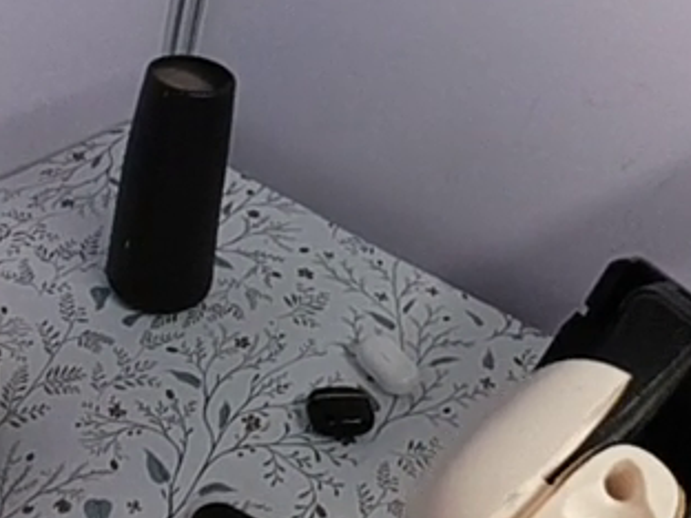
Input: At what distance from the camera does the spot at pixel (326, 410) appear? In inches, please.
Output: 23.4in.
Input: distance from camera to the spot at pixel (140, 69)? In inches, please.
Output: 34.2in.
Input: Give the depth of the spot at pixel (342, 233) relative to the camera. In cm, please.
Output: 82.9cm.
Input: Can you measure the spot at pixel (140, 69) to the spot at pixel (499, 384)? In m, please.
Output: 0.548m.
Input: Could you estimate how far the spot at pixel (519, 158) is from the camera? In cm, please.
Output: 75.9cm.
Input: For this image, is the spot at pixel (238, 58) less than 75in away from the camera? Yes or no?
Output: Yes.
